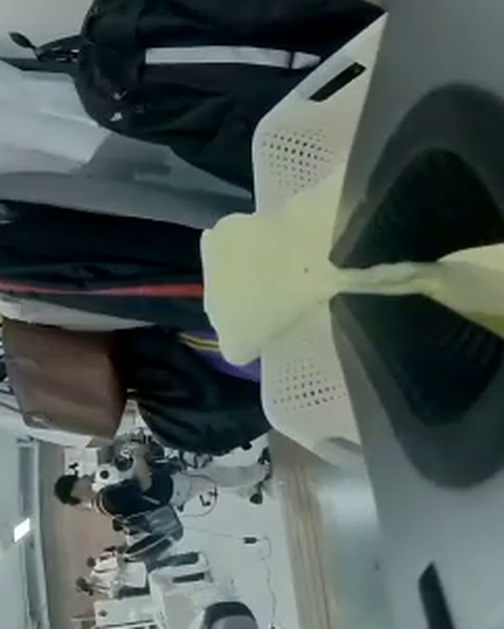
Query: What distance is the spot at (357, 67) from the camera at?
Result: 247 mm
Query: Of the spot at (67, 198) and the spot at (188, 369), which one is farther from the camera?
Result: the spot at (188, 369)
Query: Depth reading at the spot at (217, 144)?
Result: 385 mm
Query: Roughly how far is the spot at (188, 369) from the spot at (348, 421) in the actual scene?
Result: 534 mm
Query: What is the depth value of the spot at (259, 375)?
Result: 919 mm
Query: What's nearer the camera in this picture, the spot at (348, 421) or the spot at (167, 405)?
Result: the spot at (348, 421)
